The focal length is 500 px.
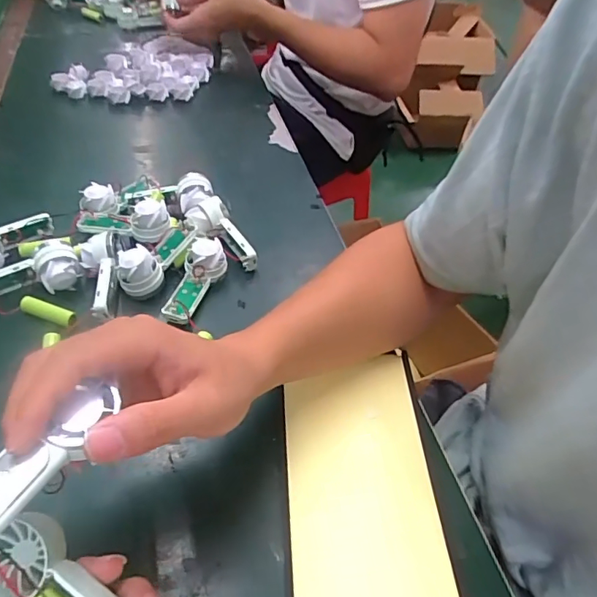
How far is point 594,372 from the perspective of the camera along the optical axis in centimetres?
27.6

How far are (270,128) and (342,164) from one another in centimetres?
38.2

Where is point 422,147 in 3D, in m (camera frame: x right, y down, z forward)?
(0.445, -0.548, 1.940)

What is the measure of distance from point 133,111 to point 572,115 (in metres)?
0.58

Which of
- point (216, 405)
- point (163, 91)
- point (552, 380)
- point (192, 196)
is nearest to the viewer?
point (216, 405)

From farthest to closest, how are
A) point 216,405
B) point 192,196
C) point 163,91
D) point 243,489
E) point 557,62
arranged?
1. point 163,91
2. point 192,196
3. point 243,489
4. point 557,62
5. point 216,405

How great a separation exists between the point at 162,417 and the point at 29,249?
0.33 metres

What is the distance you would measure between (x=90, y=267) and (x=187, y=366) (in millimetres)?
243

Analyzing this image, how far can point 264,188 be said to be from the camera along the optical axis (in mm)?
603

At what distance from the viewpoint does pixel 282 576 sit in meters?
0.30

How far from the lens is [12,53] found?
79.5 cm

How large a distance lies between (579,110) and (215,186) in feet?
1.33

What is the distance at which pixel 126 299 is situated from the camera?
439mm

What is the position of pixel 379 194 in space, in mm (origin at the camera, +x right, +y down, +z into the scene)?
(278, -367, 1853)

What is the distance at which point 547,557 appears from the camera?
349 mm

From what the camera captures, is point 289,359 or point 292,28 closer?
point 289,359

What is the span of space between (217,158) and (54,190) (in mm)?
203

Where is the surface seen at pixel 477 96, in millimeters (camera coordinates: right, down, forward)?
(649, -742, 1984)

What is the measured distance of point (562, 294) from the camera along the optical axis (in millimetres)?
292

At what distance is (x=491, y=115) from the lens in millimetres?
329

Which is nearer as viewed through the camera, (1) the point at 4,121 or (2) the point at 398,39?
(1) the point at 4,121

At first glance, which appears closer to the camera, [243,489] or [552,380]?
[552,380]

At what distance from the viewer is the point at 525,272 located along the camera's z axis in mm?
337
